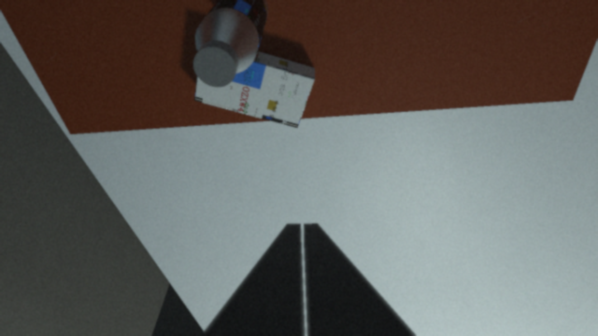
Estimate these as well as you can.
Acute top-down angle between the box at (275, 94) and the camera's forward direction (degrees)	75
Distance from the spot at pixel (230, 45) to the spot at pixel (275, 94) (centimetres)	13.4
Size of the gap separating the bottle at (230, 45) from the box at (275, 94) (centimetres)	1.3
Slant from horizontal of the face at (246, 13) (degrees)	90
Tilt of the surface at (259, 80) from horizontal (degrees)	0
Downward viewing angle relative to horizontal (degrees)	52
